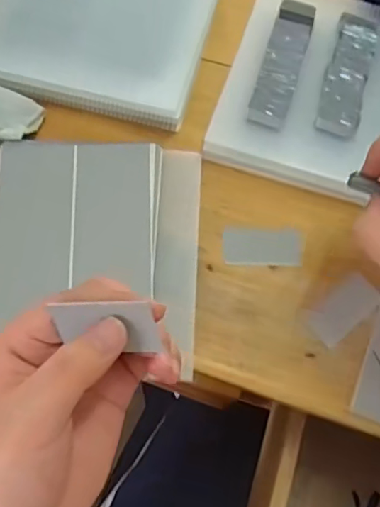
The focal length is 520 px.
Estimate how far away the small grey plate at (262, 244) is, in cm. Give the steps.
Opposite edges: (222, 245), (302, 248)
Actual size ≈ 5.4 cm
Size in pixels = √((302 − 222)² + (248 − 245)²) = 80 px
Distance from the camera = focal length × actual size / size in pixels = 520 × 5.4 / 80 = 35.1 cm
